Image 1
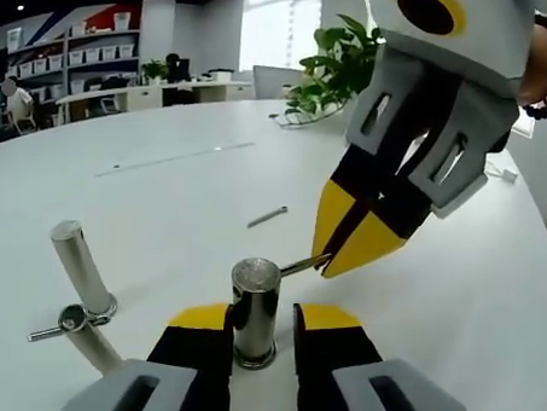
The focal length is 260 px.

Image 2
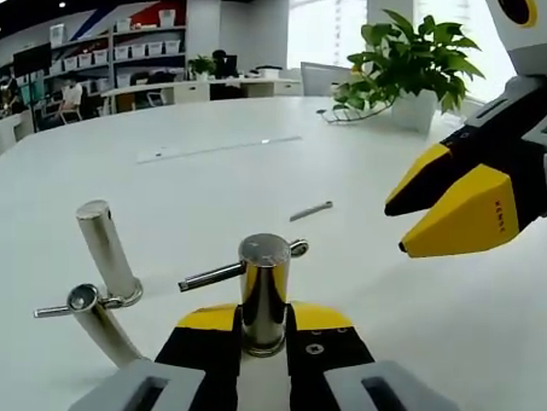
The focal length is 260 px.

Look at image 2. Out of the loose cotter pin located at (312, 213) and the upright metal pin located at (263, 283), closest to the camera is the upright metal pin.
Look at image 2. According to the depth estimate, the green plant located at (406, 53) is 52 cm from the camera.
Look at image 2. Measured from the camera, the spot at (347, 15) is 263 cm away.
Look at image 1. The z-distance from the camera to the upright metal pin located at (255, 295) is 9 cm.
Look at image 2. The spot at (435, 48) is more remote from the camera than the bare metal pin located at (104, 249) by 38 cm.
